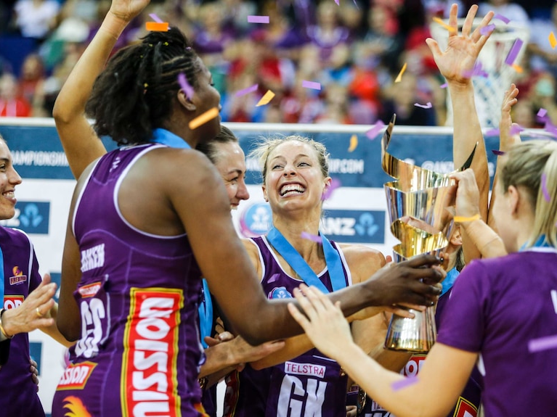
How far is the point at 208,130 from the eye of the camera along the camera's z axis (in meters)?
2.45

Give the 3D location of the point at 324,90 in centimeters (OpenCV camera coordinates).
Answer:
(44, -113, 751)

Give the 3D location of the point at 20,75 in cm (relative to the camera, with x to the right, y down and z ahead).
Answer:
(-295, -153, 899)

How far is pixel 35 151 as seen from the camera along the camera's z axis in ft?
16.2

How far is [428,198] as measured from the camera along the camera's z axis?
8.56ft

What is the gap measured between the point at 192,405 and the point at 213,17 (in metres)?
6.89

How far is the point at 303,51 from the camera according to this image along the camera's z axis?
8.00 meters

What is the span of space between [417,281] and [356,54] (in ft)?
19.5

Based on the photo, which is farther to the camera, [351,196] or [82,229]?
[351,196]

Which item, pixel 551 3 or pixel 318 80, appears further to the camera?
pixel 551 3

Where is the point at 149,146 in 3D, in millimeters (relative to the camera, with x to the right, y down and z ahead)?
(-377, -181, 2305)

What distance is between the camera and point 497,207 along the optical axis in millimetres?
2310

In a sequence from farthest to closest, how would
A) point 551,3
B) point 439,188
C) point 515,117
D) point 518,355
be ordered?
point 551,3 > point 515,117 > point 439,188 > point 518,355

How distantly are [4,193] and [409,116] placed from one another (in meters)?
4.18

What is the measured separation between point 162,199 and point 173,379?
0.51 metres

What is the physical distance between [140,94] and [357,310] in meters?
0.93

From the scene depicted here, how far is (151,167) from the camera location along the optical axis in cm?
221

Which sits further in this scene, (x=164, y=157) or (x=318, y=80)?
(x=318, y=80)

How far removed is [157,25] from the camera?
2572 millimetres

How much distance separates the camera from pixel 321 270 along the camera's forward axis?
3417 mm

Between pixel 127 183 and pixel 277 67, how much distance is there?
19.1 feet

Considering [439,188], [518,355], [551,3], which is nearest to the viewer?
[518,355]

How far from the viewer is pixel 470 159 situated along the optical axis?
283 cm
